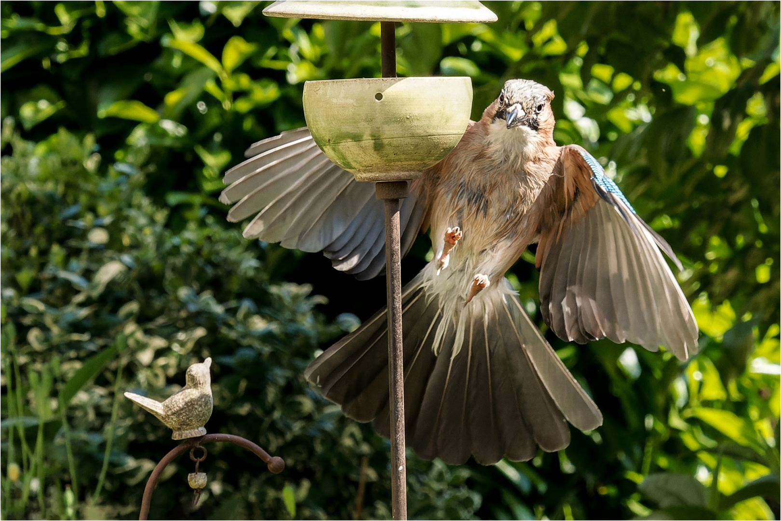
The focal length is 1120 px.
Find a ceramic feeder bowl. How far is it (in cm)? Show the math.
Position in the image: (388, 122)
Endpoints: (307, 125), (468, 118)
Size in the image = √((468 - 307)² + (125 - 118)²) = 161 px
Physical size ≈ 12.8 cm
Distance from the camera = focal length × physical size / size in the image = 1120 × 12.8 / 161 = 89.0 cm
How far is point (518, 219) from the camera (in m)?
1.032
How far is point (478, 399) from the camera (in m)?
1.093
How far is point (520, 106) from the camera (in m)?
0.981
